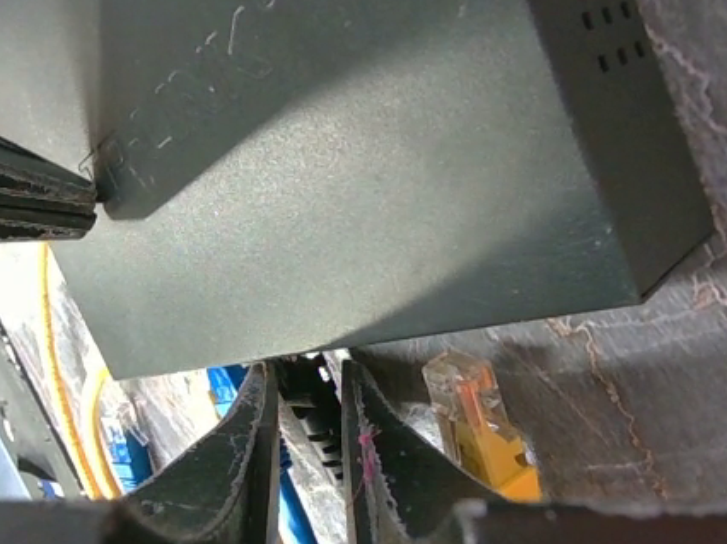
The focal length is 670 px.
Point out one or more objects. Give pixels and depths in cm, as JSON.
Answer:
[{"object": "loose yellow plug", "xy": [473, 408], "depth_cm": 11.5}, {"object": "black ribbed plug", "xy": [325, 387], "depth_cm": 14.6}]

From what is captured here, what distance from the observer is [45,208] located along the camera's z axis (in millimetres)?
136

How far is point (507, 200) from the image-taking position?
0.079 m

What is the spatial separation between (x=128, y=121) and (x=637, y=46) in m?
0.093

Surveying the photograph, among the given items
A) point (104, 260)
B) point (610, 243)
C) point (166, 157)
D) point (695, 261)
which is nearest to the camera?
point (610, 243)

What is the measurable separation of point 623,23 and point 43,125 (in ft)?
0.435

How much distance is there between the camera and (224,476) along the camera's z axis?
84 millimetres

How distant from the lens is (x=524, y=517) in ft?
0.111

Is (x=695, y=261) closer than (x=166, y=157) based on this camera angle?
Yes

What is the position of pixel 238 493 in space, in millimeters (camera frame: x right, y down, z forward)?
(-15, 26, 78)

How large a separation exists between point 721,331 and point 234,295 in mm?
81

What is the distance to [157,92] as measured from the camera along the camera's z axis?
12.0 cm

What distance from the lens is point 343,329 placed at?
109 mm

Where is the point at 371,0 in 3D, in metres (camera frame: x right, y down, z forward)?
(0.001, -0.033, 0.082)

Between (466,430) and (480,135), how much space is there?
0.183ft

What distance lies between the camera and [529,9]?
69 mm

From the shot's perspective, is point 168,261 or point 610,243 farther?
point 168,261

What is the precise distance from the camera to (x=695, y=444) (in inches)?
4.05
